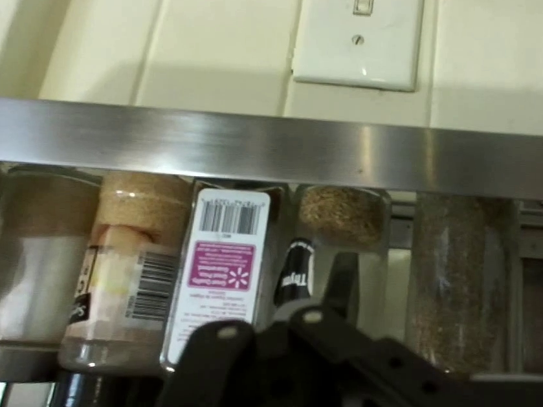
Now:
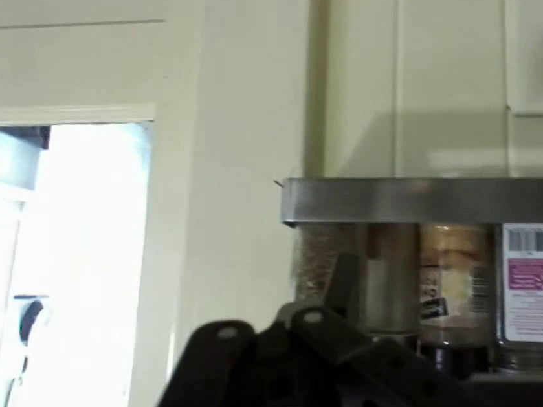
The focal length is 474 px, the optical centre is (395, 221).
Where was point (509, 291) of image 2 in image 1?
[186, 288]
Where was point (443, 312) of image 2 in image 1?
[83, 315]
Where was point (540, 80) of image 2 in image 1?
[331, 39]
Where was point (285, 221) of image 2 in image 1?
out of view
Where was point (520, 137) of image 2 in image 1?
[298, 107]
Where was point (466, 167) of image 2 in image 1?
hidden
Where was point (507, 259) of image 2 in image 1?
[195, 242]
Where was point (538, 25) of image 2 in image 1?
out of view
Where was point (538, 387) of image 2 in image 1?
on the gripper
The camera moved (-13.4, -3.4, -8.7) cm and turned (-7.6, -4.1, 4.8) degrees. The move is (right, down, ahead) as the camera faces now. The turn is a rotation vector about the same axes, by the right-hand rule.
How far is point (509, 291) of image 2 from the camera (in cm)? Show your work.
In image 1: (186, 288)
Lens distortion: small
Corrected for the turn = (186, 288) rotated by (7.6, 4.1, -4.8) degrees = (231, 239)
Shift in x = 231 - 509 = -278 px
Pixels from centre = 231 - 395 = -164 px
Depth = (focal length * move right - pixels from centre * move ahead) / shift = (474 * (-13.4) - (-164) * (-8.7)) / (-278) = (-6351.6 - 1426.8) / (-278) = -7778.4 / (-278) = 28.0 cm
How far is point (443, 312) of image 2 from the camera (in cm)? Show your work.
In image 1: (83, 315)
Lens distortion: small
Corrected for the turn = (83, 315) rotated by (7.6, 4.1, -4.8) degrees = (141, 271)
Shift in x = 141 - 443 = -302 px
Pixels from centre = 141 - 395 = -254 px
Depth = (focal length * move right - pixels from centre * move ahead) / shift = (474 * (-13.4) - (-254) * (-8.7)) / (-302) = (-6351.6 - 2209.8) / (-302) = -8561.4 / (-302) = 28.3 cm
